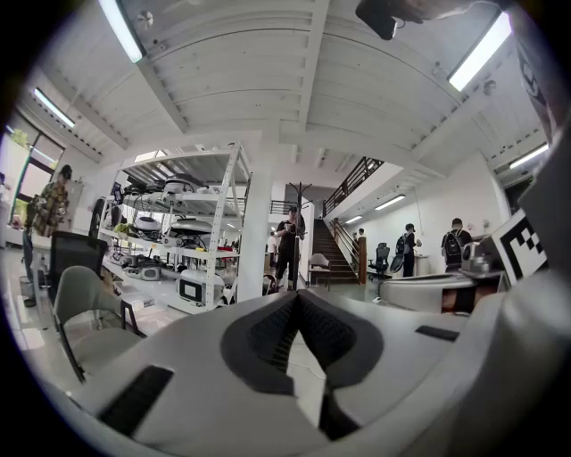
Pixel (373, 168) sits 3.159 metres from the camera.
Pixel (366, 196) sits 3.214 metres from the camera.
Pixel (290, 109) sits 1.327 metres from the camera.
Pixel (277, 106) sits 1.294 metres from the camera.
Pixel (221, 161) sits 1.026 metres from the camera.
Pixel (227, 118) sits 1.424 metres from the camera.
